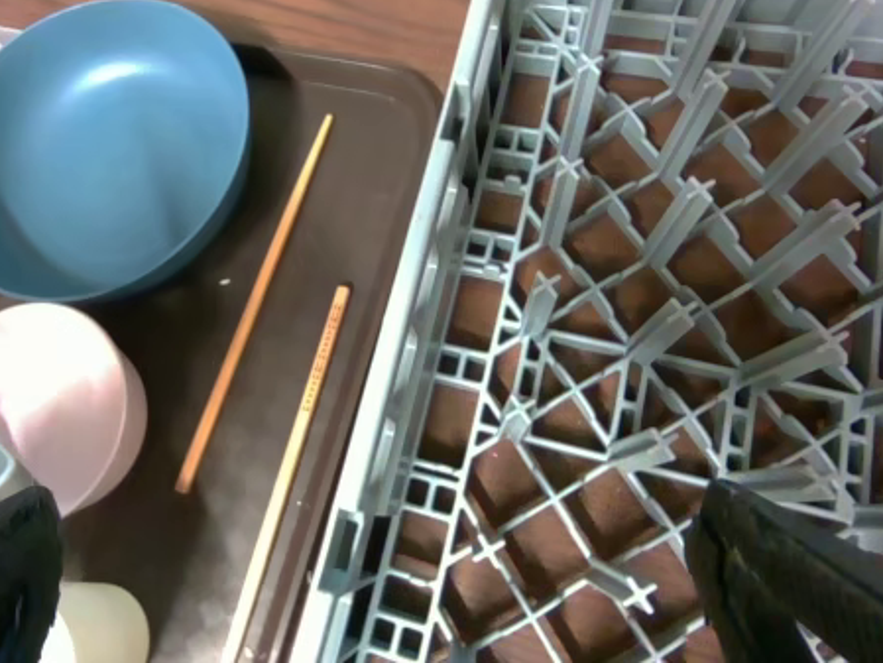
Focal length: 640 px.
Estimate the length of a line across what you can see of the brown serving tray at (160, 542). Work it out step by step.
Real size ≈ 34.6 cm
Opposite edges: (149, 617), (309, 53)
Size in pixels = √((309 - 149)² + (617 - 53)²) = 586 px
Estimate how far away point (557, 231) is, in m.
0.333
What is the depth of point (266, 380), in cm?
35.8
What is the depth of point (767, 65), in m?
0.362
